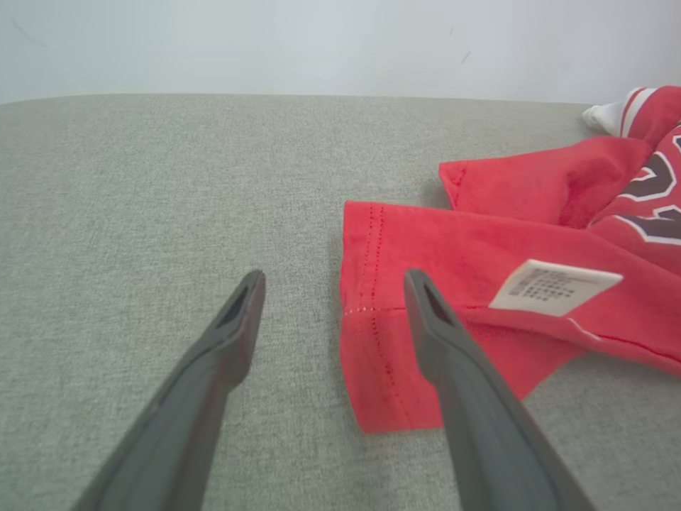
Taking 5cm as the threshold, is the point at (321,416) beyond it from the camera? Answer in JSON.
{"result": true}
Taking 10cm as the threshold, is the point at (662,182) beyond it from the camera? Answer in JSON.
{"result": true}
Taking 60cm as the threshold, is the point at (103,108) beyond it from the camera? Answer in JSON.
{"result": false}
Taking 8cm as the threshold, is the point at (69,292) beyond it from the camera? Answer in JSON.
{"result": true}
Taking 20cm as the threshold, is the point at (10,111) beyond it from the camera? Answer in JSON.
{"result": true}
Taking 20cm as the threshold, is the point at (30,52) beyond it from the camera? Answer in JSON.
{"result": true}
